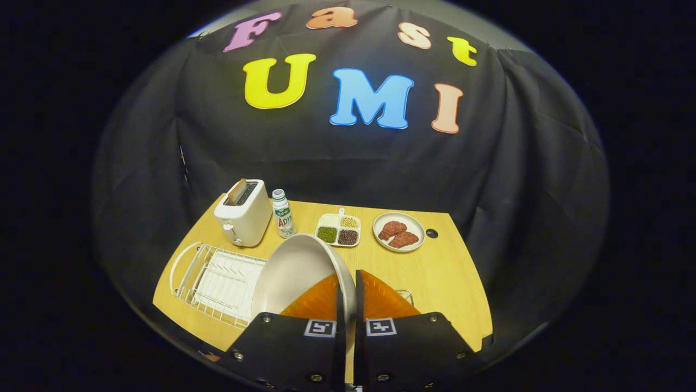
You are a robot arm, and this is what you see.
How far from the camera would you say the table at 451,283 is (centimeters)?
approx. 45.7 cm
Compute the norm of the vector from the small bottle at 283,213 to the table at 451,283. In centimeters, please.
approx. 59.2 cm
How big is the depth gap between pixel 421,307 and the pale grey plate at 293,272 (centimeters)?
approx. 17.8 cm
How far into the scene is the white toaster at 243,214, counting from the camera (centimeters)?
approx. 44.1 cm
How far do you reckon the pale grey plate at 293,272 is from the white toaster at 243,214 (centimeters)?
approx. 33.2 cm
